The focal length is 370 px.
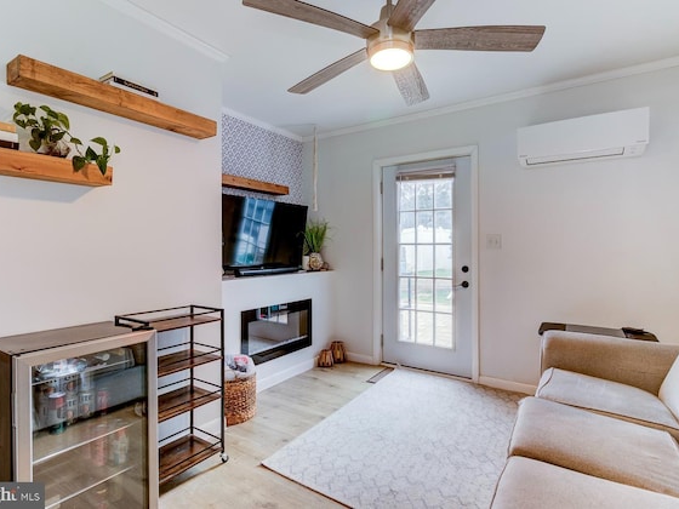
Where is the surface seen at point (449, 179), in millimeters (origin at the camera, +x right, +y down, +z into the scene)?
(998, -675, 3322)

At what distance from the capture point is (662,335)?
2.50 m

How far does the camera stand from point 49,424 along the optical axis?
4.81ft

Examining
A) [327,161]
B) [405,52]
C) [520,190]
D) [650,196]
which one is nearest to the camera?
[405,52]

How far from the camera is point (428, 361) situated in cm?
349

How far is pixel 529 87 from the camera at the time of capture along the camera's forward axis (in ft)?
9.39

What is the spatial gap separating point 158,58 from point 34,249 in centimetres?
121

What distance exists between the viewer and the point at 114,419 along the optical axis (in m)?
1.64

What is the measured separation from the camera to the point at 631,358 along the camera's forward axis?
1915mm

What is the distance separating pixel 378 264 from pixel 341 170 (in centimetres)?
109

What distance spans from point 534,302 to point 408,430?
1.45 meters

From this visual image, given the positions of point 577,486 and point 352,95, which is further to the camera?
point 352,95

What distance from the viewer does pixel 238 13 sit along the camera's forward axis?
2005 millimetres

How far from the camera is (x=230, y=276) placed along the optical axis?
3.06 meters

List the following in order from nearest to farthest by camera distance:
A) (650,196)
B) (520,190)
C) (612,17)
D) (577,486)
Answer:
(577,486)
(612,17)
(650,196)
(520,190)

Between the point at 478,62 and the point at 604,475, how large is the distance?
240cm

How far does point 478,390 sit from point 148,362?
8.24 ft

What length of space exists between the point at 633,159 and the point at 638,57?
66 centimetres

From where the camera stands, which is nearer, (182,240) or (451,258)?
(182,240)

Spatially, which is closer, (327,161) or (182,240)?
(182,240)

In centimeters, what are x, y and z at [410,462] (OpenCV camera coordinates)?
(40, 116, 205)

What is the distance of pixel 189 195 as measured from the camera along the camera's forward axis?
2240 mm

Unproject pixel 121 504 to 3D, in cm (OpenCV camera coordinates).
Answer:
(-96, 110, 166)
